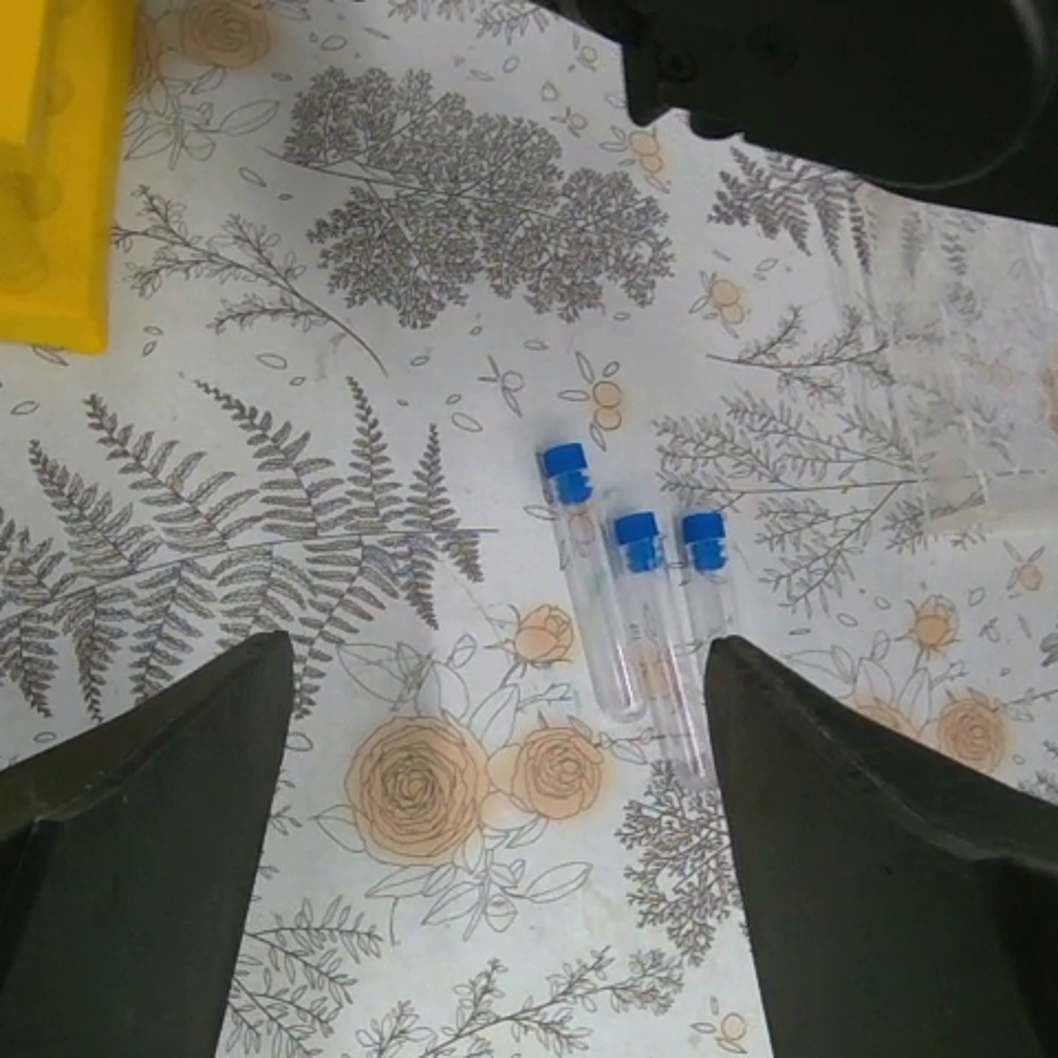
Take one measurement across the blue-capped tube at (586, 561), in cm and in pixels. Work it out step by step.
True span ≈ 8.5 cm
Edge pixels: (561, 447), (623, 722)
Span in pixels = sqrt((623 - 561)^2 + (722 - 447)^2) = 282 px
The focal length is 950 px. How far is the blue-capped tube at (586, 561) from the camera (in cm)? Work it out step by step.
Depth = focal length * true span / span in pixels = 950 * 8.5 / 282 = 28.6 cm
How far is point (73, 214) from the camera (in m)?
0.255
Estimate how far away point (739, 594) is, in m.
0.303
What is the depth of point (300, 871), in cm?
25.0
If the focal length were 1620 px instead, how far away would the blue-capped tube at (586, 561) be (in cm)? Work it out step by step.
Depth = focal length * true span / span in pixels = 1620 * 8.5 / 282 = 48.8 cm
